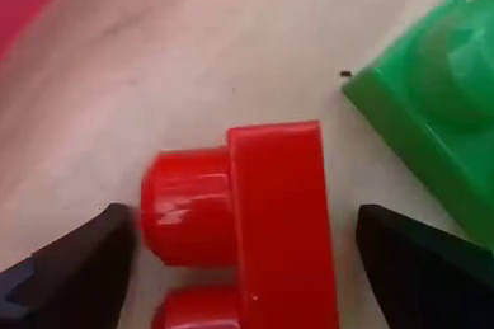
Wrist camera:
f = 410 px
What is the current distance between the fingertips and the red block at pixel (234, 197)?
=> Approximately 1.4 inches.
